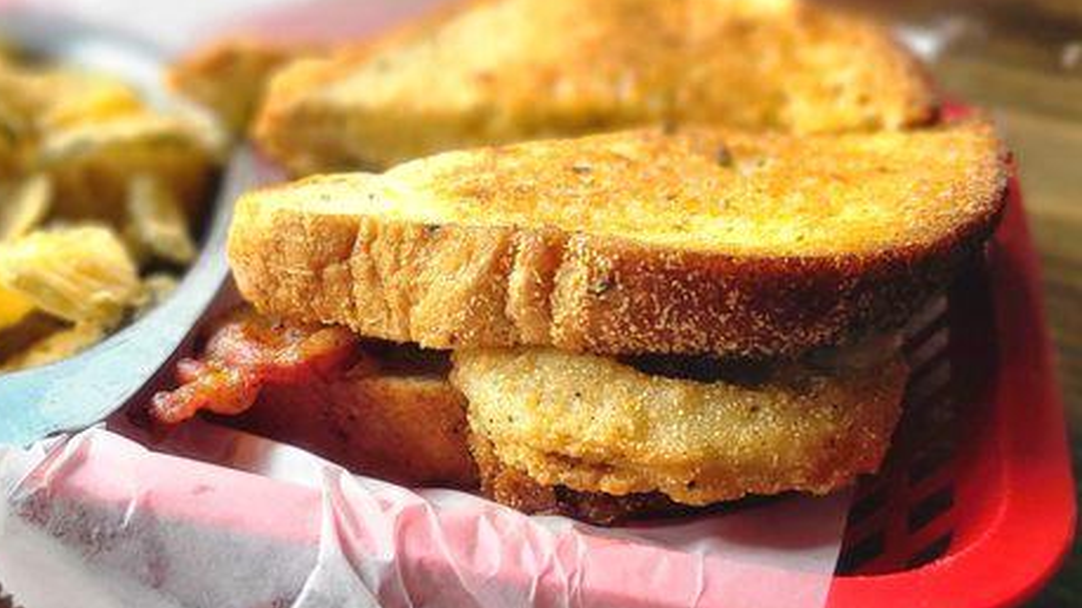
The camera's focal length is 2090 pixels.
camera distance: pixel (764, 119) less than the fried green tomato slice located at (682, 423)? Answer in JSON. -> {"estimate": false}
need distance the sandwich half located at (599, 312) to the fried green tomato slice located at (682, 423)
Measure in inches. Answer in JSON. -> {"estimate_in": 0.8}
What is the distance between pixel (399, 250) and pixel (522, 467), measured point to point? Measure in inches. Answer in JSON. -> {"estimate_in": 1.5}
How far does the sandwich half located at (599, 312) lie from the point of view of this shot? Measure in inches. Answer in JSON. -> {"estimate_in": 12.4}
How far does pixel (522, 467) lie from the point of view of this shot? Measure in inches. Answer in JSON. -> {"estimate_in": 12.6}
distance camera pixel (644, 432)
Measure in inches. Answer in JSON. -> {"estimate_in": 12.2}
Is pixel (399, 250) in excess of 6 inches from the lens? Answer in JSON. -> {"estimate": true}
